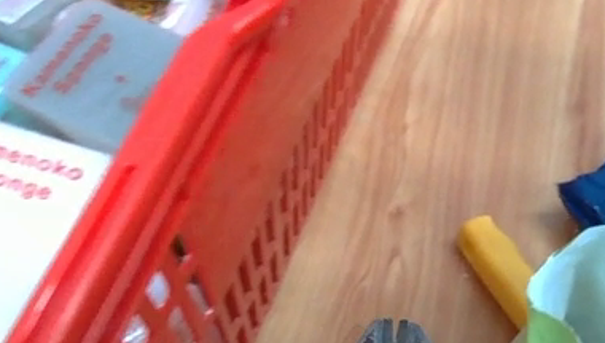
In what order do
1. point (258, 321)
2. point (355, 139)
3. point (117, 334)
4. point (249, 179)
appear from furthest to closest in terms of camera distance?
point (355, 139) → point (258, 321) → point (249, 179) → point (117, 334)

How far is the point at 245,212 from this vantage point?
0.285m

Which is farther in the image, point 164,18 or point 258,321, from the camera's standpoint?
point 164,18

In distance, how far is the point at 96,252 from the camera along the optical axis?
15.0 cm

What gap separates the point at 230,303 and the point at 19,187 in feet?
0.312

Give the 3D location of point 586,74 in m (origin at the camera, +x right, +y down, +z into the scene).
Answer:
(0.210, -0.073, 0.497)

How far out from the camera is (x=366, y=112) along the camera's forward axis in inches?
19.24

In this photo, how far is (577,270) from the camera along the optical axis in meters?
0.168

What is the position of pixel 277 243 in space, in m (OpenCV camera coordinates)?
(-0.012, 0.038, 0.361)

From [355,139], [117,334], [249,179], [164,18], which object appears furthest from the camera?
[355,139]

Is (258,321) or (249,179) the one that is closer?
(249,179)

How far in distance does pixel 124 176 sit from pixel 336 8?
19.4 cm

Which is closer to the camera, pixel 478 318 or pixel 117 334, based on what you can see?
pixel 117 334

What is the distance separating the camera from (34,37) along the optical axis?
0.385 m

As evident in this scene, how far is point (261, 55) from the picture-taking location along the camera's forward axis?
8.06 inches

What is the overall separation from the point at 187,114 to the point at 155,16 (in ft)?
0.964

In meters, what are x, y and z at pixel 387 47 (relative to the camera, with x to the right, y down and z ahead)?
(0.065, -0.092, 0.525)

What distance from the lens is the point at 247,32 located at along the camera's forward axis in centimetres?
18.8

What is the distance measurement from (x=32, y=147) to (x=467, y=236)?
0.771ft

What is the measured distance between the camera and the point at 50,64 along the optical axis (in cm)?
34.1

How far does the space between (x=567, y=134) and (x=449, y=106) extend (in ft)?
0.278

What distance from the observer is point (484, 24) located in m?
0.534

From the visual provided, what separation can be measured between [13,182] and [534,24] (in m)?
0.398
